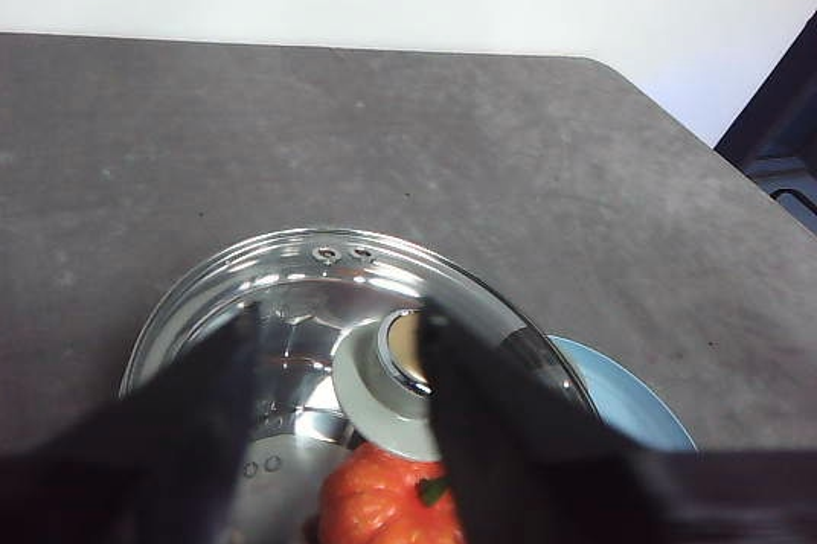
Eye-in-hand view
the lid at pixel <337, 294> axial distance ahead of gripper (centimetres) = 24.3
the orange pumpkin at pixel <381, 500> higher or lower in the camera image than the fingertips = lower
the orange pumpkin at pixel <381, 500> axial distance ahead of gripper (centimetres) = 14.2
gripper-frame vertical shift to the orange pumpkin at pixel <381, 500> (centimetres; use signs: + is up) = -18.6
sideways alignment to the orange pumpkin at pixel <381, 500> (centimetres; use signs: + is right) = 2.0
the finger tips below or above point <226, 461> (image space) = above
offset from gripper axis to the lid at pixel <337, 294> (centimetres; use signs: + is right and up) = -0.2, -13.3
